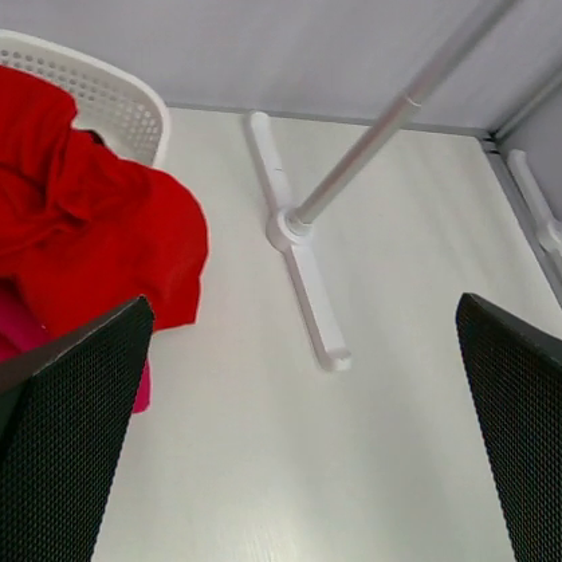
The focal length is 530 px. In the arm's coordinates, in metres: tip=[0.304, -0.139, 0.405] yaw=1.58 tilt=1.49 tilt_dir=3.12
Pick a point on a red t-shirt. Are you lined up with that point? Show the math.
Red t-shirt: pixel (23, 193)
Spot straight below the gripper: (129, 505)
Offset right in the picture ~ -0.134 m
Offset up in the picture ~ 0.193 m
Picture right, in the arm's axes = (cos(yaw), sin(yaw)) = (cos(1.58), sin(1.58)) = (-0.009, 1.000)
Picture up, in the arm's axes = (-sin(yaw), cos(yaw)) = (-1.000, -0.009)
Move = offset right * picture right + offset up * picture up = -0.134 * (-0.009, 1.000) + 0.193 * (-1.000, -0.009) = (-0.192, -0.136) m
Goal = tip + move = (0.304, -0.139) + (-0.192, -0.136) = (0.112, -0.275) m
Length of the move = sqrt((-0.192)**2 + (-0.136)**2) = 0.235 m
Lined up (within 0.02 m)? 0.235 >= 0.02, so no
